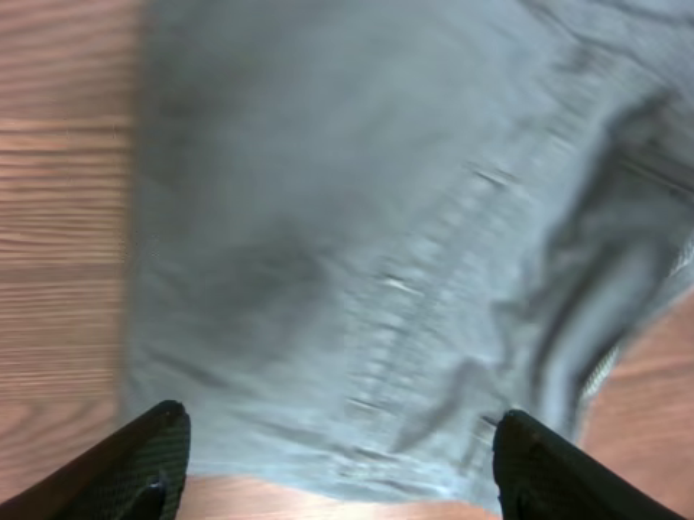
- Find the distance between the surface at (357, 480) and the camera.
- ~0.335 metres
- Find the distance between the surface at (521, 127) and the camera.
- ~0.227 metres
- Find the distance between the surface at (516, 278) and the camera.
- ~0.267 metres
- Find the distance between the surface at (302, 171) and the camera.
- ~0.226 metres
